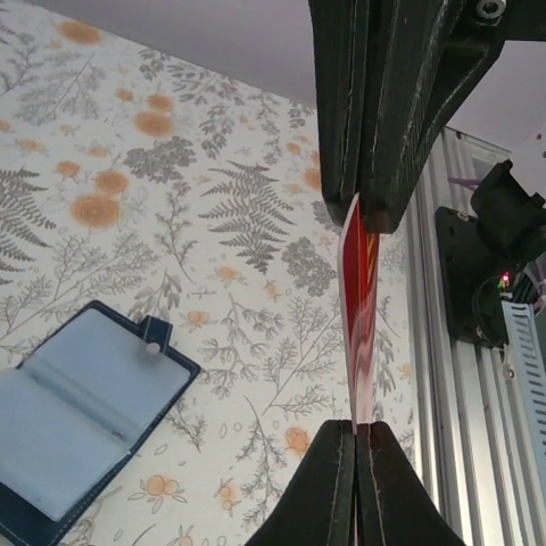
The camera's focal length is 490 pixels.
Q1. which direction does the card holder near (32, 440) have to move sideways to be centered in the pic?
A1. right

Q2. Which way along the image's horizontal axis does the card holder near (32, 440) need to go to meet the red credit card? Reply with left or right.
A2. right

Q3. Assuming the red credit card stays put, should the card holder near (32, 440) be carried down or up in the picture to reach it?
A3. up

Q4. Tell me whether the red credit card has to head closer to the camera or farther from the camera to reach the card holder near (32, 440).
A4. farther

